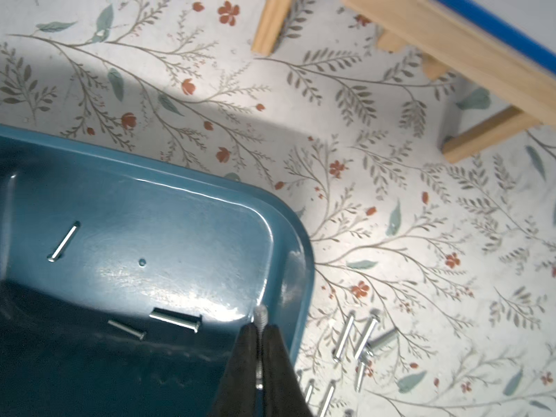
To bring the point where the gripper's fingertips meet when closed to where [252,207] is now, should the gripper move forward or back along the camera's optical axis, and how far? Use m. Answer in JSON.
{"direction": "forward", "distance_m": 0.102}

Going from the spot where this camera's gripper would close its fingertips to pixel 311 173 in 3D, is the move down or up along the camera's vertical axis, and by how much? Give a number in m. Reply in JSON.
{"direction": "up", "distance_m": 0.077}

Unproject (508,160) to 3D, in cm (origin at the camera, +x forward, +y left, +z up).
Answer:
(22.4, -20.7, 4.1)

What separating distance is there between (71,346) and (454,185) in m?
0.353

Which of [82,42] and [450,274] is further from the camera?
[450,274]

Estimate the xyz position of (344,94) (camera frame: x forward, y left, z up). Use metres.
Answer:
(0.197, -0.054, 0.088)

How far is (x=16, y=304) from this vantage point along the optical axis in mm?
181

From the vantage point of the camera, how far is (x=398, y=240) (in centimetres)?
22.1

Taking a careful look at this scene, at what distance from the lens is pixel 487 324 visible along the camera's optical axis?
244 millimetres

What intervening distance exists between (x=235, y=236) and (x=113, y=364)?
136 mm

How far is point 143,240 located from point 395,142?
0.229 metres

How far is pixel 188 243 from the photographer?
195 millimetres

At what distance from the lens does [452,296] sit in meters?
0.236

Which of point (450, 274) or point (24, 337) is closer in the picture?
point (24, 337)

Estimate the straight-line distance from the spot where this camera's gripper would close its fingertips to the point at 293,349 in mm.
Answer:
62

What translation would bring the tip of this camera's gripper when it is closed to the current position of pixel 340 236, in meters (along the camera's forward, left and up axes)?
(0.118, -0.061, 0.026)

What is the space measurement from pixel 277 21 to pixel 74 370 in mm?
278

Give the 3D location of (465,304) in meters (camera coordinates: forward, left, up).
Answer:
(0.239, -0.179, -0.086)

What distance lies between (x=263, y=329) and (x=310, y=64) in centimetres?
18.5

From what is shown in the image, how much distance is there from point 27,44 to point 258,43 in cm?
17.3

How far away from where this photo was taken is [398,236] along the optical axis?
22.1 cm

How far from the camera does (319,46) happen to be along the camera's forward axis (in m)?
0.190

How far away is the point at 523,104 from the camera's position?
0.127 m

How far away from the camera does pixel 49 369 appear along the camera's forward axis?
0.165 metres

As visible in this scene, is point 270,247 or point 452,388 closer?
point 270,247
